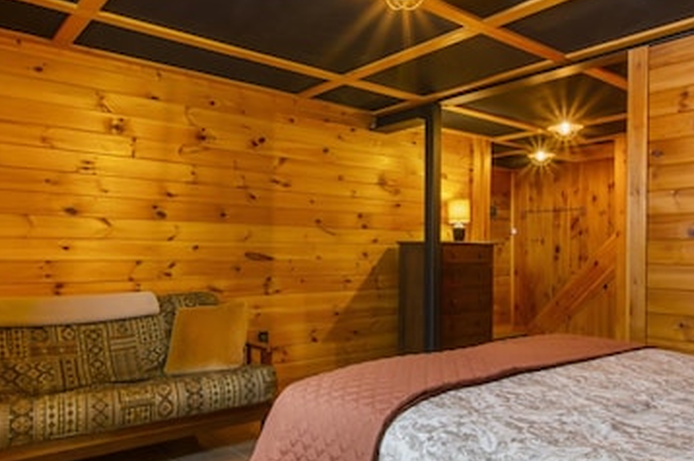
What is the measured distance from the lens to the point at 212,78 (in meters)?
4.00

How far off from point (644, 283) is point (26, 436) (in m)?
3.13

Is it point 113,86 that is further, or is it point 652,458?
point 113,86

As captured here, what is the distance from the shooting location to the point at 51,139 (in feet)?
11.3

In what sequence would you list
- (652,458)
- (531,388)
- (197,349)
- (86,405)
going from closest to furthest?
(652,458) < (531,388) < (86,405) < (197,349)

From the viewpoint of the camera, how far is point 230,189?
4.10 meters

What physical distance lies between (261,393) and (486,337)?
2373 millimetres

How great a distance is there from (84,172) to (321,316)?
1992mm

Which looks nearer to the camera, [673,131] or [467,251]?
[673,131]

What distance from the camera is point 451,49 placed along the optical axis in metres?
3.26

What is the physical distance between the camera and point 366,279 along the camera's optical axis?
482 centimetres

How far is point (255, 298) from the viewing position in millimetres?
4199

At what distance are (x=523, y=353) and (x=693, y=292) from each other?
1320 millimetres

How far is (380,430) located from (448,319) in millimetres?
3203

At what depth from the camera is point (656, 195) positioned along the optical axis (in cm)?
300

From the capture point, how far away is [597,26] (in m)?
2.87

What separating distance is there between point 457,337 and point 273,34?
8.89ft

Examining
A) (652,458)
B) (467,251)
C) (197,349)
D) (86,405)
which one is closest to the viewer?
(652,458)

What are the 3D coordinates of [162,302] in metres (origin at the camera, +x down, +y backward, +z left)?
(0.44, -3.49, 1.11)

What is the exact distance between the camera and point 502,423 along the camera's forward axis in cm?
132

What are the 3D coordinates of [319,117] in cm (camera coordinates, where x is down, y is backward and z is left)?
(-88, -456, 20)

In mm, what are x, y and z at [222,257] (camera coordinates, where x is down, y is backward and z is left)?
(202, -4056, 865)

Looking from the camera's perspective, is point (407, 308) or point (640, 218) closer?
point (640, 218)
